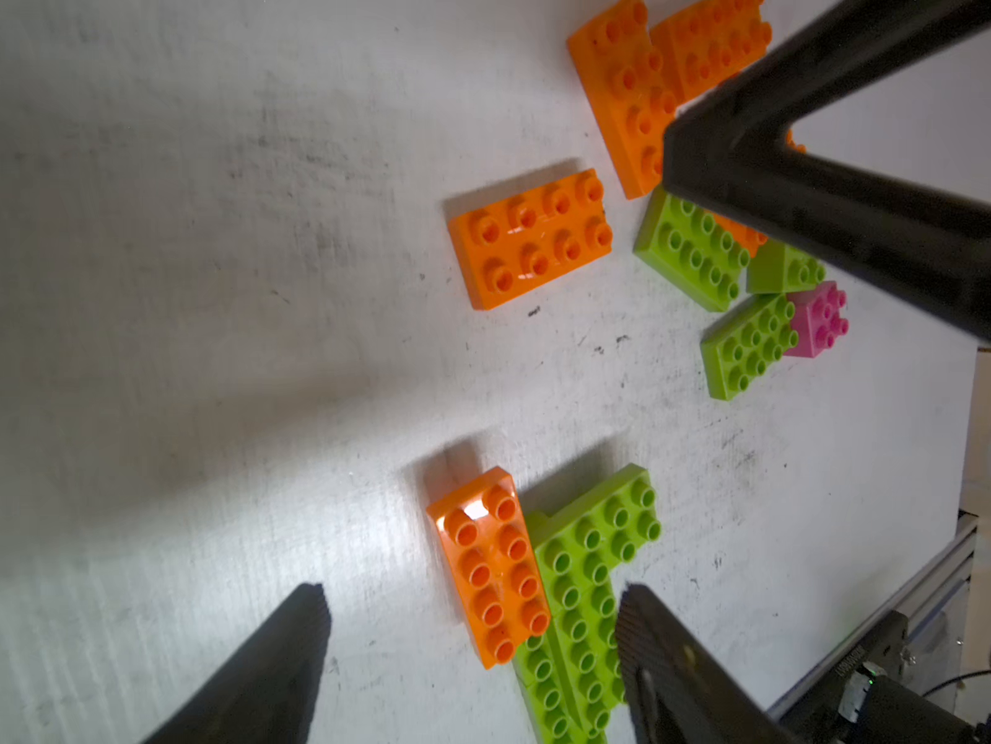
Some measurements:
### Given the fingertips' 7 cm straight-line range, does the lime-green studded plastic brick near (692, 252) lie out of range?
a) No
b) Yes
b

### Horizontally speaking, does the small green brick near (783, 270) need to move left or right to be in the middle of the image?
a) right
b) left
b

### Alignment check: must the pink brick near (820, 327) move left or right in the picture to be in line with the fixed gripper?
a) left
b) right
a

